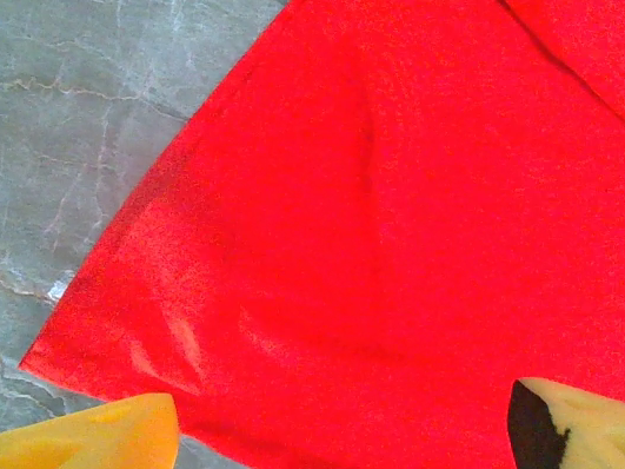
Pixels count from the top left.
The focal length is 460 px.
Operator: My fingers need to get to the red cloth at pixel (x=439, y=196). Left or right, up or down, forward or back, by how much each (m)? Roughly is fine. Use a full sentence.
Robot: In the end effector's own frame, reaching the red cloth at pixel (x=439, y=196) takes a move of 0.04 m to the right, 0.01 m up and 0.09 m forward.
